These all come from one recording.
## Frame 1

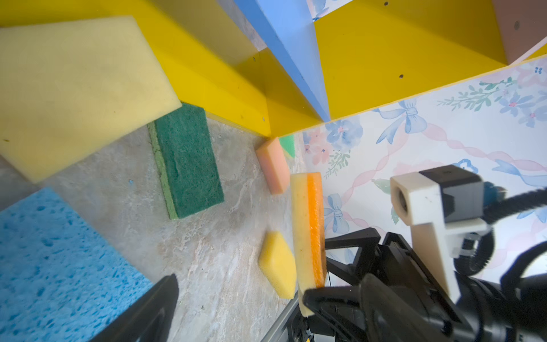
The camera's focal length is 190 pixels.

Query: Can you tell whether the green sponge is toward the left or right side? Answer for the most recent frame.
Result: left
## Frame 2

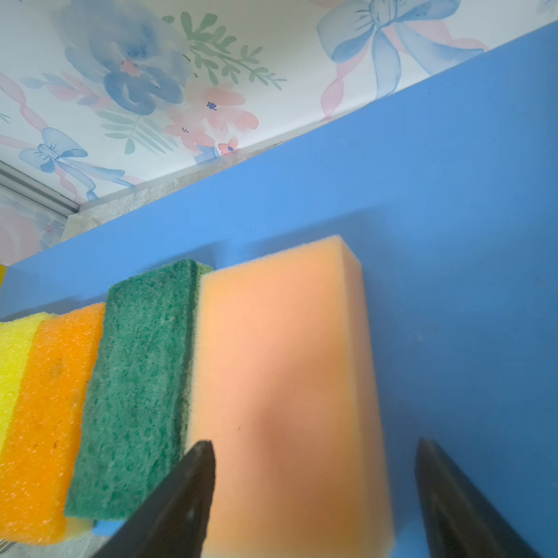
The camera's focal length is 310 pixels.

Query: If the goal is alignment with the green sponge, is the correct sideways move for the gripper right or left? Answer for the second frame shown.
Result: left
